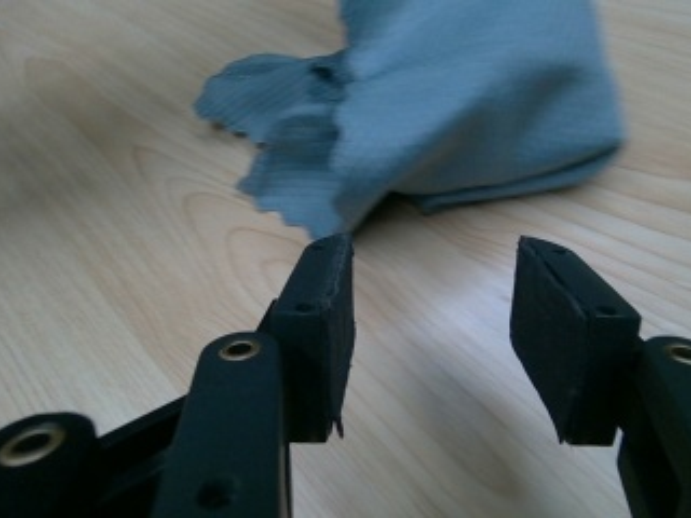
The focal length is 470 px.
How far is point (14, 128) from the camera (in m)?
0.228
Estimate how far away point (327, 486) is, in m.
0.119
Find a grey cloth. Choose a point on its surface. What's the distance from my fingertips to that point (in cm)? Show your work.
Where the fingertips would meet: at (433, 286), depth ≈ 11.2 cm
Grey cloth: at (456, 113), depth ≈ 13.7 cm
Forward = object depth - fingertip depth = 13.7 - 11.2 = 2.5 cm
Right of the fingertips ≈ 0.9 cm
Down from the fingertips ≈ -4.9 cm
Straight-line distance = √(forward² + right² + down²) = √(2.5² + 0.9² + (-4.9)²) = 5.6 cm
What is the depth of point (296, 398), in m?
0.075
